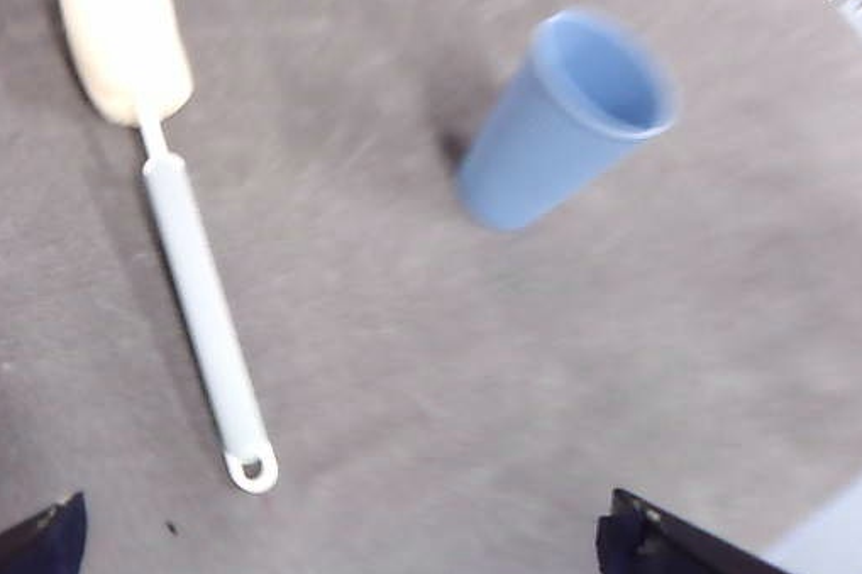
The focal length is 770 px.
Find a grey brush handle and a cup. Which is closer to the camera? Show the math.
Grey brush handle: pixel (246, 447), depth: about 33.6 cm
Cup: pixel (612, 75), depth: about 44.0 cm
Depths: 33.6 < 44.0
Answer: grey brush handle
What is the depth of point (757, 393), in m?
0.497
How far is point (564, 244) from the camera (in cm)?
49.3
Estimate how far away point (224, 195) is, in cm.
40.9
